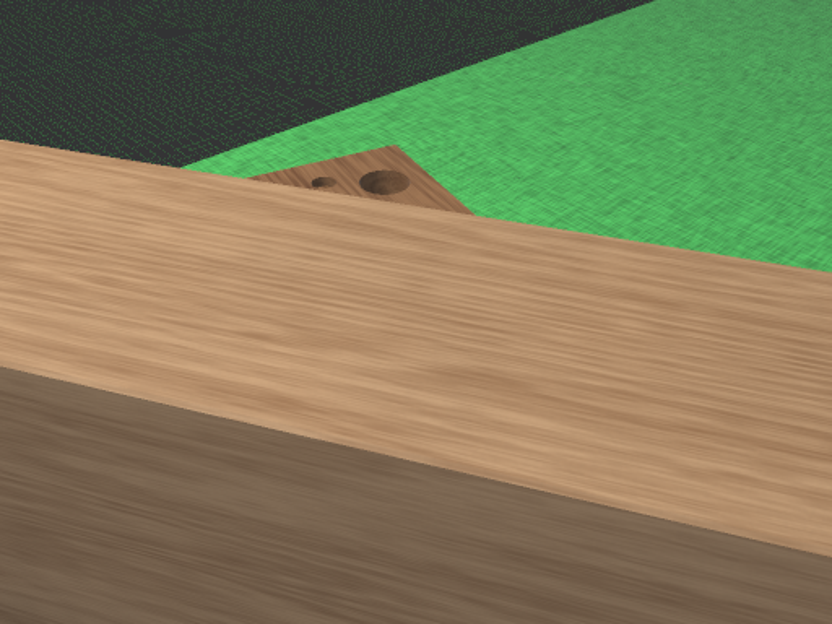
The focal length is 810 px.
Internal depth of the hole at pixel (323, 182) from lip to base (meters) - 0.004 meters
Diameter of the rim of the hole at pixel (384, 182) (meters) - 0.020 meters
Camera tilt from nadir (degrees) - 52°
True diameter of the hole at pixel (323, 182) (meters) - 0.010 meters
